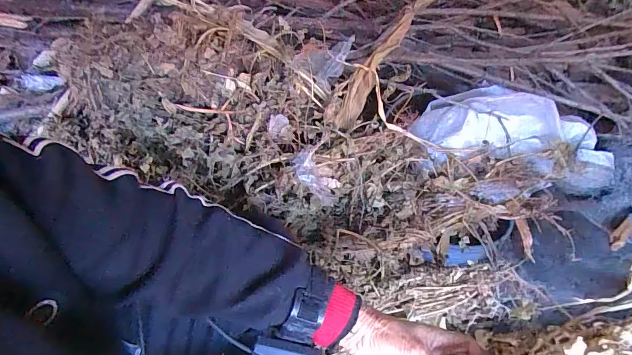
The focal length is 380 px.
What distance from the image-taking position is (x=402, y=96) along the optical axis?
74.4 centimetres

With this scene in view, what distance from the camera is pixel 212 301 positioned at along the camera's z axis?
35.5cm

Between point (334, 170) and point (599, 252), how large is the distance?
0.572 m

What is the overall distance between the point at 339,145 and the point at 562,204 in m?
0.485

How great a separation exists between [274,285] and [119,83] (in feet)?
1.639

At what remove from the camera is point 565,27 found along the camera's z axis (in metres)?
1.193

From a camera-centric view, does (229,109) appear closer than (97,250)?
No

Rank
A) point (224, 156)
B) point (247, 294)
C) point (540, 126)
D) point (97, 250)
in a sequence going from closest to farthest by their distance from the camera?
point (97, 250)
point (247, 294)
point (224, 156)
point (540, 126)

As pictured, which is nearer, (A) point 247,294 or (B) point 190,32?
(A) point 247,294

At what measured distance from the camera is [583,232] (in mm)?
767

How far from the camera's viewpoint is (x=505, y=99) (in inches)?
30.04

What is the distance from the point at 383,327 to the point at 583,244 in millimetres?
626

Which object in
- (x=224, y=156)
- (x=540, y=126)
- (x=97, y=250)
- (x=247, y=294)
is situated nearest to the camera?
(x=97, y=250)

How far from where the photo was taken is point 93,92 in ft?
2.155

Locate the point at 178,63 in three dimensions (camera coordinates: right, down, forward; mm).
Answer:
(-245, -204, 669)

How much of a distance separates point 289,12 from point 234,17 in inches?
13.10

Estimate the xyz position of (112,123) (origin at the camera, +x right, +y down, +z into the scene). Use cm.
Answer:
(-35.4, -9.4, 65.1)

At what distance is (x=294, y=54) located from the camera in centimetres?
71.9

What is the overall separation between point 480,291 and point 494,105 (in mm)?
364

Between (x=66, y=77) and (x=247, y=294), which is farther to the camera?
(x=66, y=77)

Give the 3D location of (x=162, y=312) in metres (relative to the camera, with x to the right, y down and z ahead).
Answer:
(-0.143, 0.126, 0.349)

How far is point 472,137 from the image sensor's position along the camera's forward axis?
2.418 ft

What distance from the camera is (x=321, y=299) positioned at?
38.2 cm
